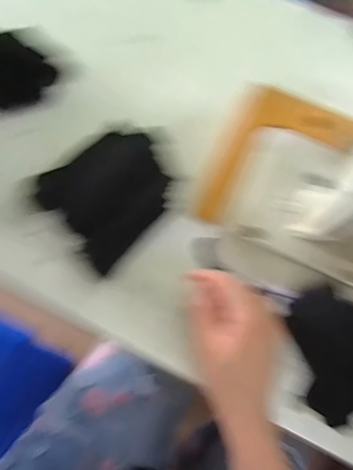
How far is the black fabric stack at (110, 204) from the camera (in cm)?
43.0
